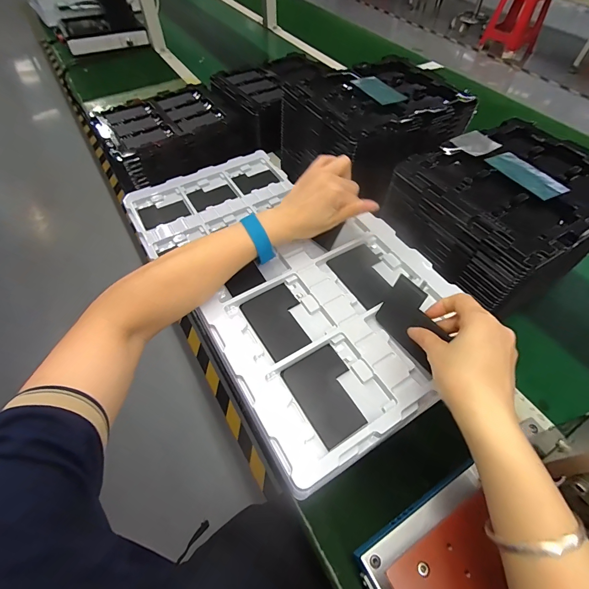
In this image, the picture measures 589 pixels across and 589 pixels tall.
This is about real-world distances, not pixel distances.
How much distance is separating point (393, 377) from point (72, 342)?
12.16 inches

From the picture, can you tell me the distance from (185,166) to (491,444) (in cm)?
69.8

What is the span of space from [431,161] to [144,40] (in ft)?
3.843

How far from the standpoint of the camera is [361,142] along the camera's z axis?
49.0 cm

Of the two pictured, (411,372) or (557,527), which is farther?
(411,372)

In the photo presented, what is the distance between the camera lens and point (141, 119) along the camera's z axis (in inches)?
27.62

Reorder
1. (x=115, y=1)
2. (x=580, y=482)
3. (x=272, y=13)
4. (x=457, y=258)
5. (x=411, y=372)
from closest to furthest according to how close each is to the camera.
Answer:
(x=580, y=482)
(x=411, y=372)
(x=457, y=258)
(x=115, y=1)
(x=272, y=13)

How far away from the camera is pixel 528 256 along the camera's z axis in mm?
348

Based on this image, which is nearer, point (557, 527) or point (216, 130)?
point (557, 527)

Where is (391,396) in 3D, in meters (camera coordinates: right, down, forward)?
(0.098, 0.102, 0.327)

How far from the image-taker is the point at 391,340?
0.364 m

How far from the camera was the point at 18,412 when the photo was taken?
0.233 m

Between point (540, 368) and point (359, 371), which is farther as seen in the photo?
point (540, 368)

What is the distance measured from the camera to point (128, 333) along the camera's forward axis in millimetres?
319

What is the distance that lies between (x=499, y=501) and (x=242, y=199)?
59.9 centimetres

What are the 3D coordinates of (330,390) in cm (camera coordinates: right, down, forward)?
(3.7, 9.9, 33.6)

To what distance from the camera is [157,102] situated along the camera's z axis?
74.4cm

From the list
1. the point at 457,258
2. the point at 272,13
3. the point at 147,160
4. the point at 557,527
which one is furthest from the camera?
the point at 272,13

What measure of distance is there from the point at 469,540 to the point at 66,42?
1.533m

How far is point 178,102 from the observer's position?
754mm

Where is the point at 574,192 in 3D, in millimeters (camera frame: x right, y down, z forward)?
(358, -131, 415)

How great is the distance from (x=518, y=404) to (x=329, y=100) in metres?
0.550

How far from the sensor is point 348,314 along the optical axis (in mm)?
376
